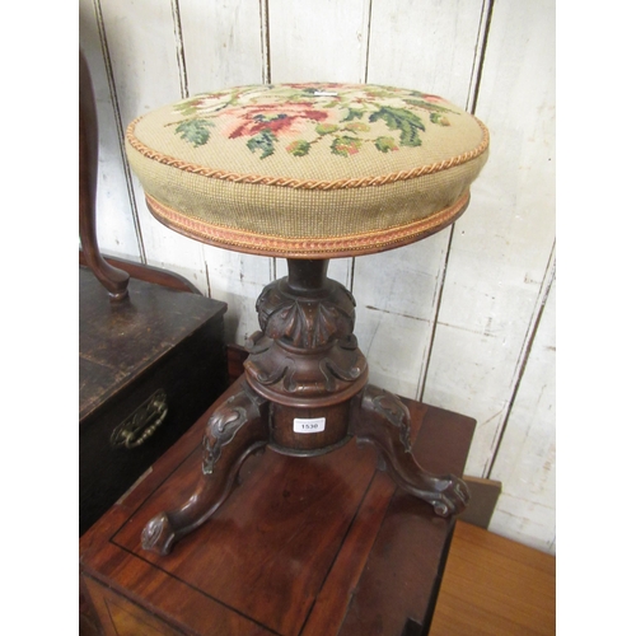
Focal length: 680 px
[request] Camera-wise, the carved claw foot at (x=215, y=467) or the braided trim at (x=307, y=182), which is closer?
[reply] the braided trim
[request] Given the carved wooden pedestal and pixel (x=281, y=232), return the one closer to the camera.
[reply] pixel (x=281, y=232)
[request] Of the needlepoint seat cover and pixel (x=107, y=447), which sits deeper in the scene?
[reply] pixel (x=107, y=447)
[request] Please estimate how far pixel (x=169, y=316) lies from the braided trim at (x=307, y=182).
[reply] about 628mm
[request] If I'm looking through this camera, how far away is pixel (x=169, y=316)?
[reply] about 1160mm
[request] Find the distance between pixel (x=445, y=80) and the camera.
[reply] about 919mm
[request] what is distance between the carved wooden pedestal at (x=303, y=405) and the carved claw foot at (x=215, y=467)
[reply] about 147mm
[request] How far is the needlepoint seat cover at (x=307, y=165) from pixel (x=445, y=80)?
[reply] about 411mm
